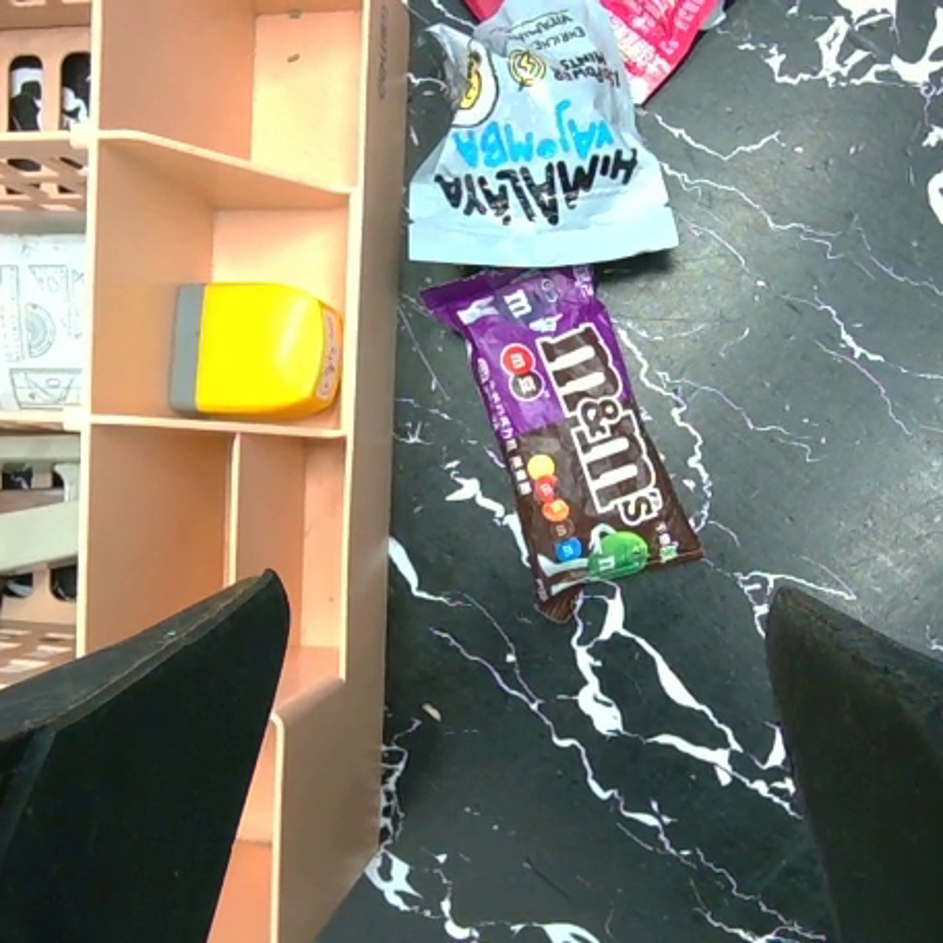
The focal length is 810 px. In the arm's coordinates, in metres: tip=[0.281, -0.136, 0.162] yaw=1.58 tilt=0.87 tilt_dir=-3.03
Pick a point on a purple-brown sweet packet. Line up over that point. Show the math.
Purple-brown sweet packet: at (594, 495)
Spot straight below the gripper: (574, 554)
Error right in the image ≈ 0.007 m
Error up in the image ≈ 0.020 m
Image right, in the arm's axes = (cos(yaw), sin(yaw)) = (cos(1.58), sin(1.58)) = (-0.009, 1.000)
Image up, in the arm's axes = (-sin(yaw), cos(yaw)) = (-1.000, -0.009)
Move = error right × image right + error up × image up = 0.007 × (-0.009, 1.000) + 0.020 × (-1.000, -0.009) = (-0.020, 0.007) m
Target = tip + move = (0.281, -0.136) + (-0.020, 0.007) = (0.261, -0.129) m
Distance to move = √((-0.020)² + 0.007²) = 0.021 m
Lined up before the move (within 0.02 m)? 0.021 ≥ 0.02, so no
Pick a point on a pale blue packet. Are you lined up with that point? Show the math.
Pale blue packet: at (542, 176)
Spot straight below the gripper: (574, 554)
Error right in the image ≈ -0.011 m
Error up in the image ≈ 0.127 m
Image right, in the arm's axes = (cos(yaw), sin(yaw)) = (cos(1.58), sin(1.58)) = (-0.009, 1.000)
Image up, in the arm's axes = (-sin(yaw), cos(yaw)) = (-1.000, -0.009)
Move = error right × image right + error up × image up = -0.011 × (-0.009, 1.000) + 0.127 × (-1.000, -0.009) = (-0.127, -0.012) m
Target = tip + move = (0.281, -0.136) + (-0.127, -0.012) = (0.154, -0.148) m
Distance to move = √((-0.127)² + (-0.012)²) = 0.128 m
Lined up (within 0.02 m)? 0.128 ≥ 0.02, so no
